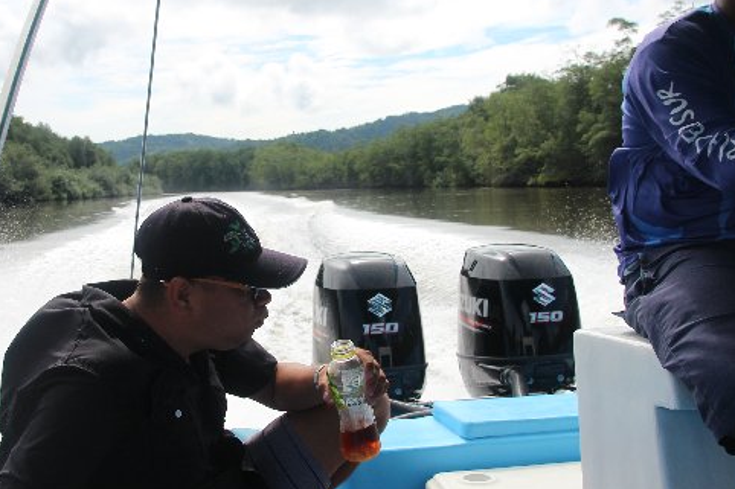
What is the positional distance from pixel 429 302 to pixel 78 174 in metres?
4.31

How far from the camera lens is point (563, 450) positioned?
2126 mm

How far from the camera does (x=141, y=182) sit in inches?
109

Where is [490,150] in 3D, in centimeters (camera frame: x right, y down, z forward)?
(328, -254, 2297)

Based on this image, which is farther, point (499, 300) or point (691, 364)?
point (499, 300)

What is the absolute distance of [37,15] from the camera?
1891mm

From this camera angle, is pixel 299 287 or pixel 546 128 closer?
pixel 299 287

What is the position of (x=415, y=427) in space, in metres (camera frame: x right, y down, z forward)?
(0.12, 0.48, 2.23)

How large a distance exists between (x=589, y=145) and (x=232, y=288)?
1868 centimetres

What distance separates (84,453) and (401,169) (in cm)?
2023

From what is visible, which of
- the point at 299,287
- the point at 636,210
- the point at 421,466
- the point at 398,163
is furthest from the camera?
the point at 398,163

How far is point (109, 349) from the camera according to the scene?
1.29 m

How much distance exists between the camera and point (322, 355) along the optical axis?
137 inches

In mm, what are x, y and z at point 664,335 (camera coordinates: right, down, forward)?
(488, 151, 1435)

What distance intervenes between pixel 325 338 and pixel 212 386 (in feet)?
5.83

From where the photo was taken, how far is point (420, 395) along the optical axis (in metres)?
3.34

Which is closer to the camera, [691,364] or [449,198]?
[691,364]

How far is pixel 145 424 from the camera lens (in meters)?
1.33

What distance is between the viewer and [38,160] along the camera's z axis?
6713 millimetres

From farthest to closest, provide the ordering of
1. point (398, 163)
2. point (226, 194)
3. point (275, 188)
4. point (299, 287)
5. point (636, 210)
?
1. point (398, 163)
2. point (275, 188)
3. point (226, 194)
4. point (299, 287)
5. point (636, 210)

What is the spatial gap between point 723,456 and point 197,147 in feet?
28.8

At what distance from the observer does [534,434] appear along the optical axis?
2.14 metres

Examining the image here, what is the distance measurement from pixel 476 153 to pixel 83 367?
2220 cm
